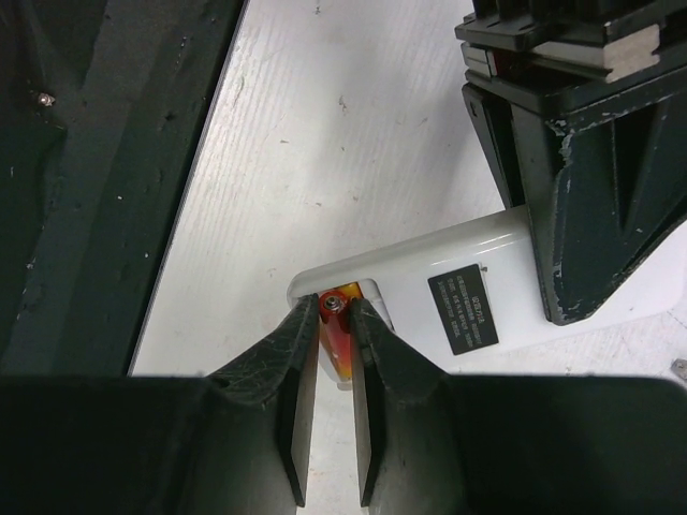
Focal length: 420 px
the depth at the red battery at (336, 327) in cm? Use a full sentence.
Answer:
The range from the camera to the red battery at (336, 327) is 14.8cm.
The surface at (388, 385) and the surface at (628, 230): which is further from the camera? Use a full sentence.
Answer:
From the camera's viewpoint, the farther of the surface at (388, 385) and the surface at (628, 230) is the surface at (628, 230).
Would you say the surface at (391, 49) or the surface at (27, 467) is farther from the camera? Use a full sentence.
Answer:
As for the surface at (391, 49) and the surface at (27, 467), the farther away is the surface at (391, 49).
Say how far the surface at (62, 188) is from the red battery at (336, 327). (Unit: cm) Use a full sentence.
Answer:
The direct distance between the surface at (62, 188) and the red battery at (336, 327) works out to 18.0cm.
Compute the norm of the vector from the surface at (388, 385) to the surface at (391, 49). (Unit: cm) Tell me briefly.
Answer:
Straight-line distance, the surface at (388, 385) to the surface at (391, 49): 21.6cm.
Could you estimate how far the surface at (62, 188) is from the camera in cm? Use a full sentence.
Answer:
The z-distance from the camera to the surface at (62, 188) is 22.7cm.
